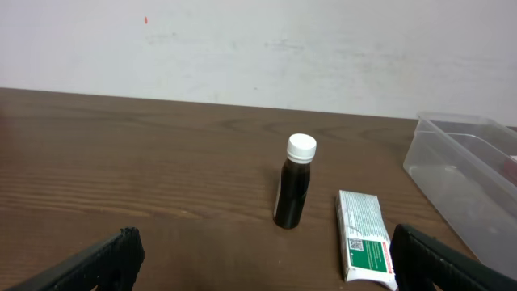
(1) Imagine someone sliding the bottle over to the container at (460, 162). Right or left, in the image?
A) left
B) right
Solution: B
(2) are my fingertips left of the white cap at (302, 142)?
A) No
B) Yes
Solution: B
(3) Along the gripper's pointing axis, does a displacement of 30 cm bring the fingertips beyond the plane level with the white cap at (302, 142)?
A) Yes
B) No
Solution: A
